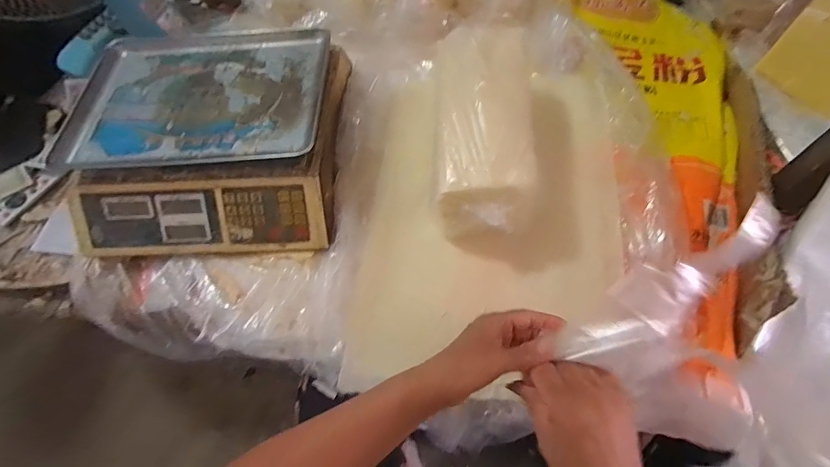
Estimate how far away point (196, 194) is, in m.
0.513
